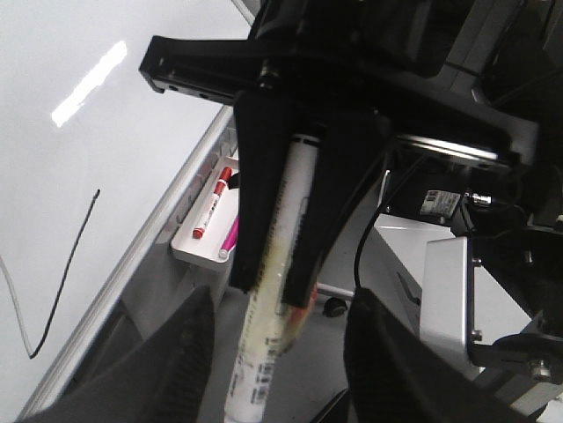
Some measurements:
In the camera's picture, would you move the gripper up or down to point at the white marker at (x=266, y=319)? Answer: down
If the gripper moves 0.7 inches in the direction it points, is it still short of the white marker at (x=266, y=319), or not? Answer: yep
